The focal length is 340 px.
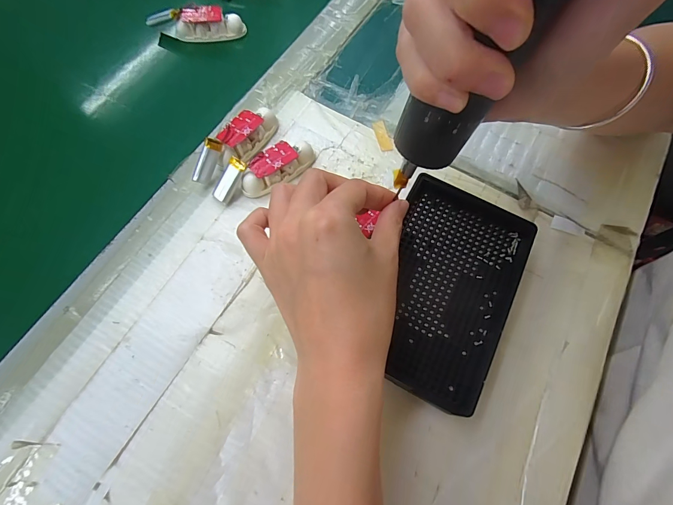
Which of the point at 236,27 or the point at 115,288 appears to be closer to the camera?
the point at 115,288

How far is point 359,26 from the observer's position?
334mm

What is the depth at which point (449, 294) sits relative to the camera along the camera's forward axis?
22.6 centimetres

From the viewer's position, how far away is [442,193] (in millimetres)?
242

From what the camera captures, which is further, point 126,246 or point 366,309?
point 126,246

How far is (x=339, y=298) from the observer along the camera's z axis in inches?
5.97

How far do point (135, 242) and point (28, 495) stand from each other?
156mm

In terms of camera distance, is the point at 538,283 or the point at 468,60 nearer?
the point at 468,60

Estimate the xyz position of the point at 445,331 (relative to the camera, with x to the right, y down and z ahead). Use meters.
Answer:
(0.071, 0.051, 0.218)

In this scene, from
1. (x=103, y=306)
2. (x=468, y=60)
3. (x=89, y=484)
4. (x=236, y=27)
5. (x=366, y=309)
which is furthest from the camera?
(x=236, y=27)

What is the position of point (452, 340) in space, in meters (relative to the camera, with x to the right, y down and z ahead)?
(0.075, 0.057, 0.216)

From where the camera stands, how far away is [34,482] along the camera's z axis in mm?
191

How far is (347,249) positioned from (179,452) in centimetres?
16.1

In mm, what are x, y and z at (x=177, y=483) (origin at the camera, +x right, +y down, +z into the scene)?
(-92, 133, 194)

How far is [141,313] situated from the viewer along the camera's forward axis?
0.743ft

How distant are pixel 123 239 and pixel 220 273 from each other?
0.077 metres

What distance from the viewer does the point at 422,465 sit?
0.672 ft

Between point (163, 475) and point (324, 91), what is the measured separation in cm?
30.9

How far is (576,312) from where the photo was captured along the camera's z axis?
0.788 ft

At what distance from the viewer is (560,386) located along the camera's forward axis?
0.221 m

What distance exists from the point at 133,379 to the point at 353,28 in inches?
14.01

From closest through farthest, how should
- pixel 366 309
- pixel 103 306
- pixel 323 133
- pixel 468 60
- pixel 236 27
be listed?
pixel 468 60 < pixel 366 309 < pixel 103 306 < pixel 323 133 < pixel 236 27

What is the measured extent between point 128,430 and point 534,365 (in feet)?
0.859
